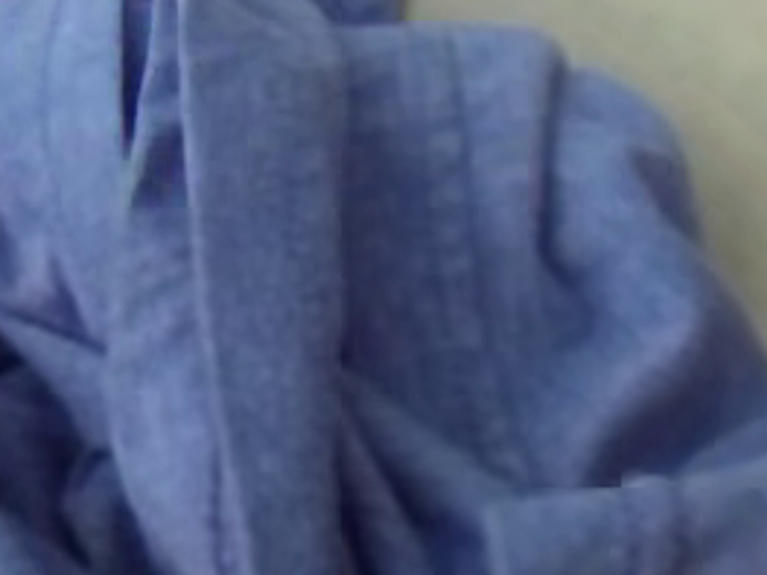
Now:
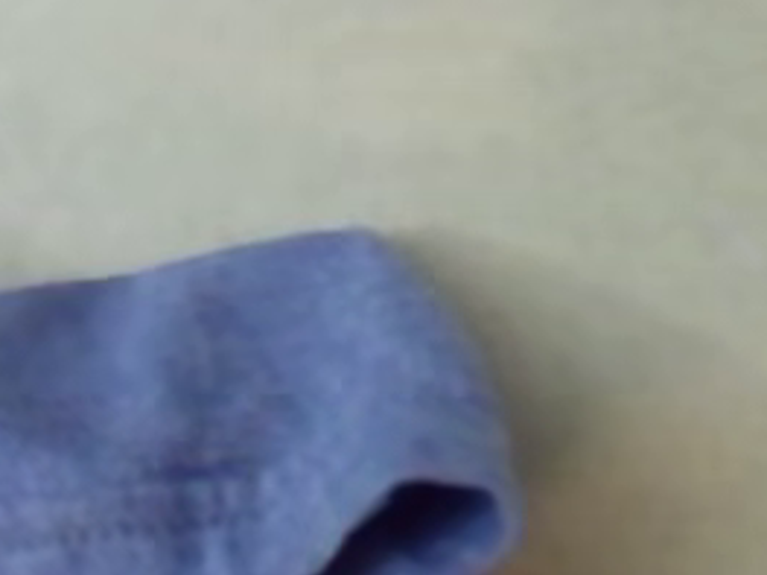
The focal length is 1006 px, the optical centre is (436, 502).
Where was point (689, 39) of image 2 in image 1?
out of view
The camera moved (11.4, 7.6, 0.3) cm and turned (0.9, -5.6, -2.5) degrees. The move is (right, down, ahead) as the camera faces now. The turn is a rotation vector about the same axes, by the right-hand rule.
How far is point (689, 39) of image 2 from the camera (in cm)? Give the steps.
Match in image 1: out of view, so can't triangulate
Estimated depth ≈ 16.7 cm
